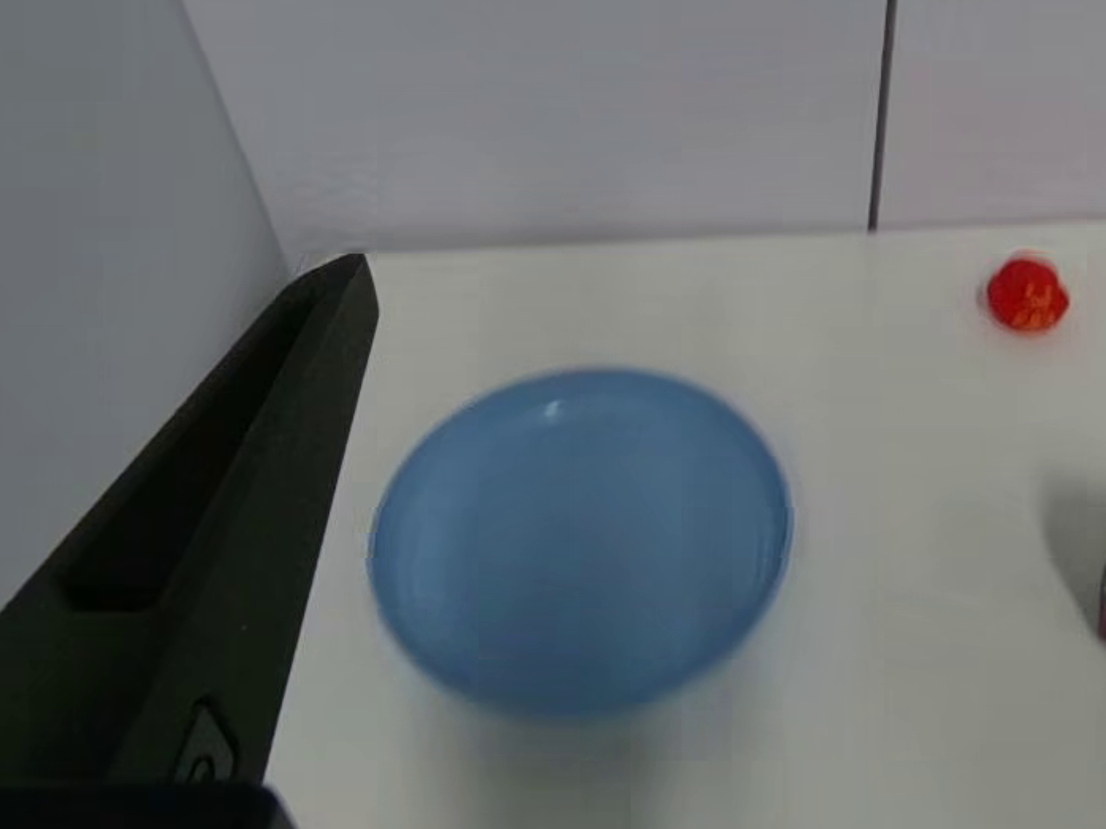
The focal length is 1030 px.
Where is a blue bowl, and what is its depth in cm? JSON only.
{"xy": [587, 520], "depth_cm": 51.0}
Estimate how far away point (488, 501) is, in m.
0.520
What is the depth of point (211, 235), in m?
0.601
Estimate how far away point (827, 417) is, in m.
0.556
